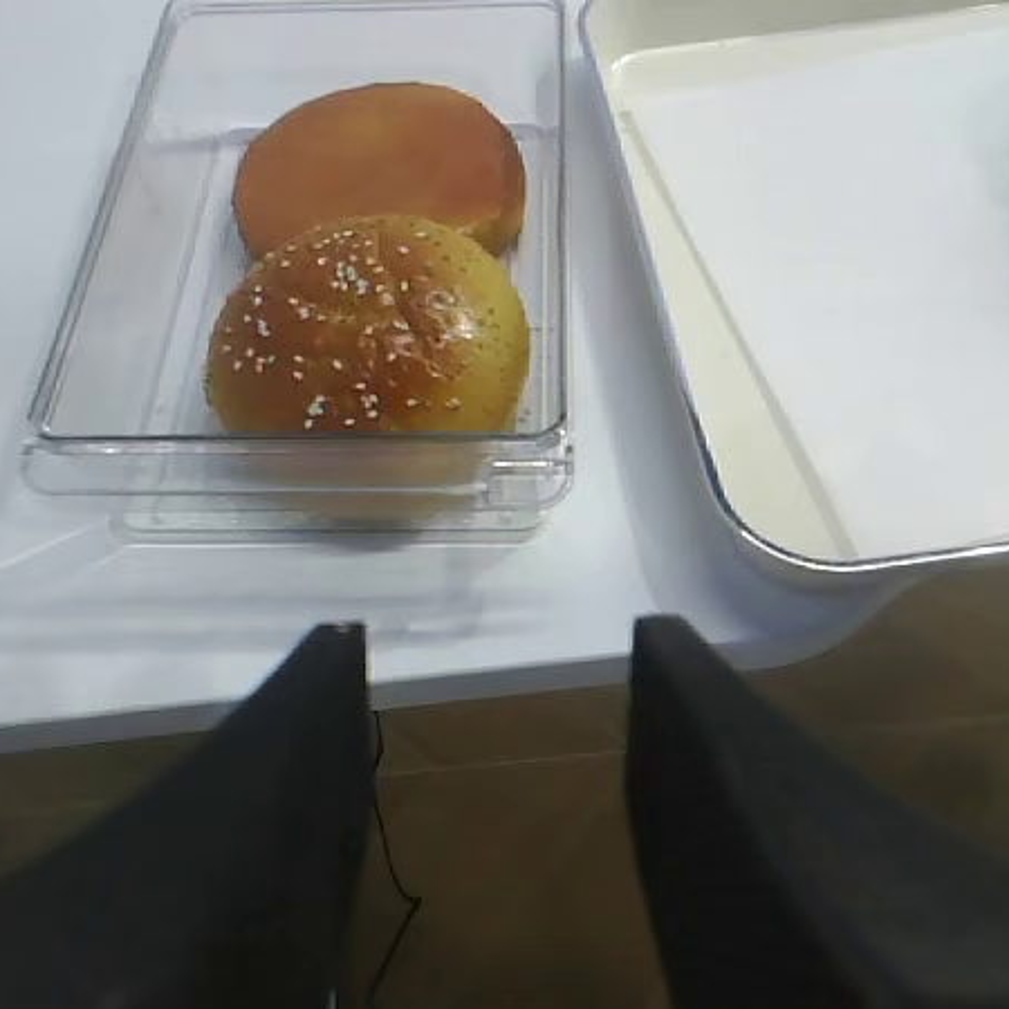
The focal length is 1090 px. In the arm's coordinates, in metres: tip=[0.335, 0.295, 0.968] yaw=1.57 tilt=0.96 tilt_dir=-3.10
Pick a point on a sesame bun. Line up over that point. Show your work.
Sesame bun: at (364, 326)
Where the gripper would land: (522, 980)
Error right in the image ≈ -0.037 m
Error up in the image ≈ 0.153 m
Image right, in the arm's axes = (cos(yaw), sin(yaw)) = (cos(1.57), sin(1.57)) = (0.001, 1.000)
Image up, in the arm's axes = (-sin(yaw), cos(yaw)) = (-1.000, 0.001)
Move = error right · image right + error up · image up = -0.037 · (0.001, 1.000) + 0.153 · (-1.000, 0.001) = (-0.153, -0.037) m
Goal = tip + move = (0.335, 0.295) + (-0.153, -0.037) = (0.182, 0.258) m
Distance to move = √((-0.153)² + (-0.037)²) = 0.157 m
Lined up before the move (within 0.02 m)? 0.157 ≥ 0.02, so no
